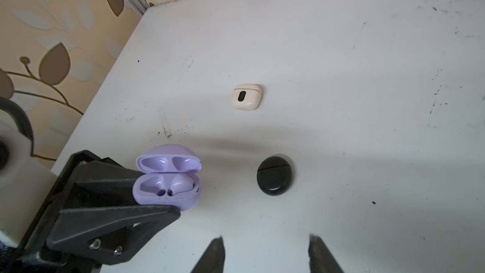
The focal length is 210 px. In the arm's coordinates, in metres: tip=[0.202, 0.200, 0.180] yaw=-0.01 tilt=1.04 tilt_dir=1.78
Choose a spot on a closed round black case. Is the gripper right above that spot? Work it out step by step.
Closed round black case: at (275, 175)
Where the gripper would land: (317, 255)
Gap right in the picture ≈ -0.040 m
Gap up in the picture ≈ 0.085 m
Picture right, in the arm's axes = (cos(yaw), sin(yaw)) = (cos(-0.01), sin(-0.01)) = (1.000, -0.010)
Picture up, in the arm's axes = (-sin(yaw), cos(yaw)) = (0.010, 1.000)
Move = gap right · picture right + gap up · picture up = -0.040 · (1.000, -0.010) + 0.085 · (0.010, 1.000) = (-0.039, 0.085) m
Target = tip + move = (0.202, 0.200) + (-0.039, 0.085) = (0.163, 0.285) m
Distance to move = √((-0.039)² + 0.085²) = 0.094 m
Lined up (within 0.02 m)? 0.094 ≥ 0.02, so no
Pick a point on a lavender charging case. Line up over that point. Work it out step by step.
Lavender charging case: at (168, 188)
Where the gripper would land: (317, 255)
Gap right in the picture ≈ -0.086 m
Gap up in the picture ≈ 0.041 m
Picture right, in the arm's axes = (cos(yaw), sin(yaw)) = (cos(-0.01), sin(-0.01)) = (1.000, -0.010)
Picture up, in the arm's axes = (-sin(yaw), cos(yaw)) = (0.010, 1.000)
Move = gap right · picture right + gap up · picture up = -0.086 · (1.000, -0.010) + 0.041 · (0.010, 1.000) = (-0.086, 0.042) m
Target = tip + move = (0.202, 0.200) + (-0.086, 0.042) = (0.116, 0.242) m
Distance to move = √((-0.086)² + 0.042²) = 0.096 m
Lined up already (within 0.02 m)? 0.096 ≥ 0.02, so no
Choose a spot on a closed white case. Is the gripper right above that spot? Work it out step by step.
Closed white case: at (247, 97)
Where the gripper would land: (317, 255)
Gap right in the picture ≈ -0.082 m
Gap up in the picture ≈ 0.215 m
Picture right, in the arm's axes = (cos(yaw), sin(yaw)) = (cos(-0.01), sin(-0.01)) = (1.000, -0.010)
Picture up, in the arm's axes = (-sin(yaw), cos(yaw)) = (0.010, 1.000)
Move = gap right · picture right + gap up · picture up = -0.082 · (1.000, -0.010) + 0.215 · (0.010, 1.000) = (-0.080, 0.216) m
Target = tip + move = (0.202, 0.200) + (-0.080, 0.216) = (0.122, 0.416) m
Distance to move = √((-0.080)² + 0.216²) = 0.230 m
Lined up (within 0.02 m)? 0.230 ≥ 0.02, so no
